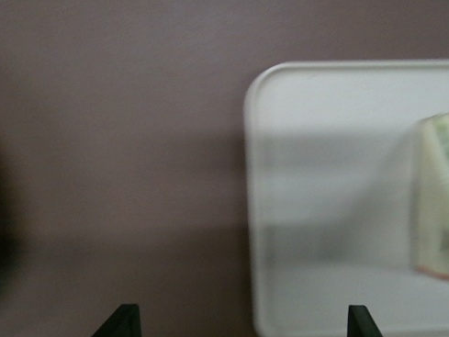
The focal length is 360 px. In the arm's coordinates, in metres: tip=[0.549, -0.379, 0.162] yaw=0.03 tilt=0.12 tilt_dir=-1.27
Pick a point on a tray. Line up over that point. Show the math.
Tray: pixel (331, 127)
Where the gripper would land: (252, 205)
Error right in the picture ≈ 0.067 m
Error up in the picture ≈ 0.067 m
Picture right, in the arm's axes = (cos(yaw), sin(yaw)) = (cos(0.03), sin(0.03)) = (1.000, 0.030)
Picture up, in the arm's axes = (-sin(yaw), cos(yaw)) = (-0.030, 1.000)
Move = error right · picture right + error up · picture up = 0.067 · (1.000, 0.030) + 0.067 · (-0.030, 1.000) = (0.065, 0.069) m
Target = tip + move = (0.549, -0.379) + (0.065, 0.069) = (0.614, -0.310) m
Distance to move = √(0.065² + 0.069²) = 0.095 m
Lined up before moving (within 0.02 m)? 0.095 ≥ 0.02, so no
